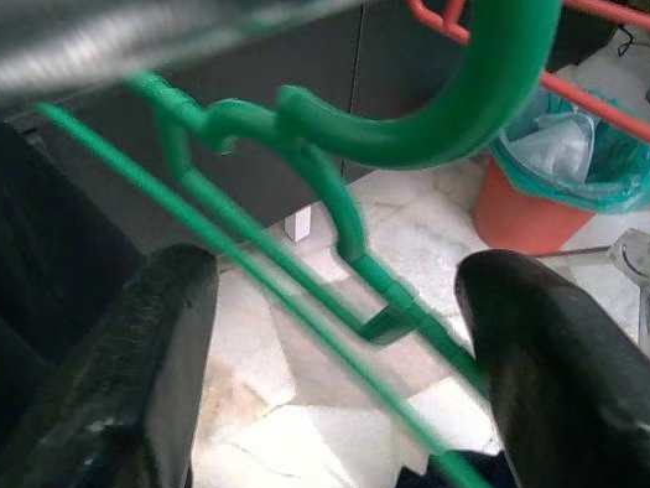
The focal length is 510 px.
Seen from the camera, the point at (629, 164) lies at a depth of 81.6 cm.
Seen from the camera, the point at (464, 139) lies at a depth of 6.6 cm.
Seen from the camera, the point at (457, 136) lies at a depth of 6.7 cm.
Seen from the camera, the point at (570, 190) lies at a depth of 77.1 cm.
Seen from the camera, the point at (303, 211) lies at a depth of 92.2 cm.
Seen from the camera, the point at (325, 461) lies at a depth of 77.6 cm.
